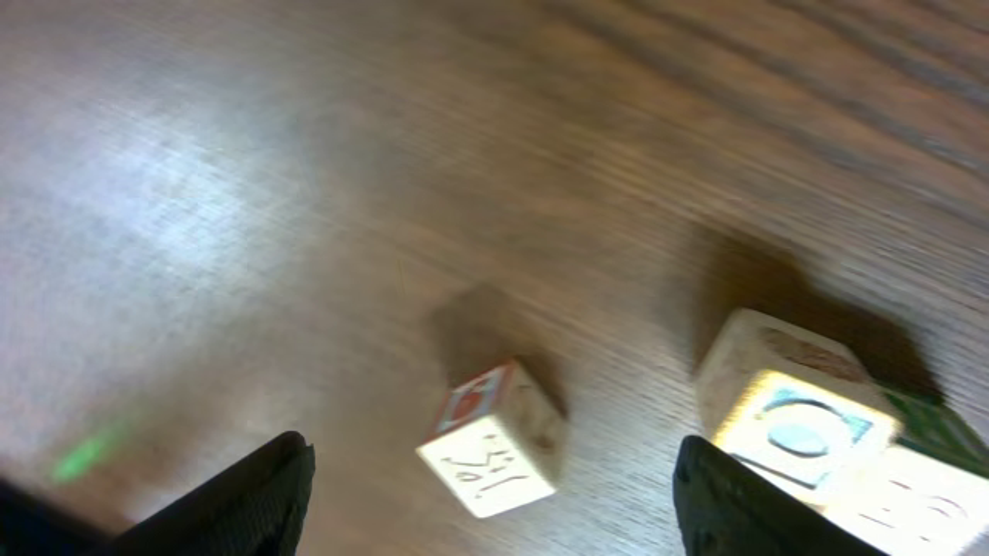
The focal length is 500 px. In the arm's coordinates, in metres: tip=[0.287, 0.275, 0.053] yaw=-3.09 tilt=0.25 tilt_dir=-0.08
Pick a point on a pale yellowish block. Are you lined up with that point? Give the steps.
Pale yellowish block: pixel (492, 448)
Spot straight below the gripper: (541, 317)
Gap right in the image ≈ -0.007 m
Gap up in the image ≈ -0.025 m
Image right, in the arm's axes = (cos(yaw), sin(yaw)) = (cos(-3.09), sin(-3.09)) = (-0.999, -0.052)
Image up, in the arm's axes = (-sin(yaw), cos(yaw)) = (0.052, -0.999)
Move = gap right * image right + gap up * image up = -0.007 * (-0.999, -0.052) + (-0.025) * (0.052, -0.999) = (0.006, 0.025) m
New position = tip + move = (0.287, 0.275) + (0.006, 0.025) = (0.293, 0.300) m
Length of the move = sqrt(0.006^2 + 0.025^2) = 0.026 m
Lined up (within 0.02 m)? 0.026 >= 0.02, so no
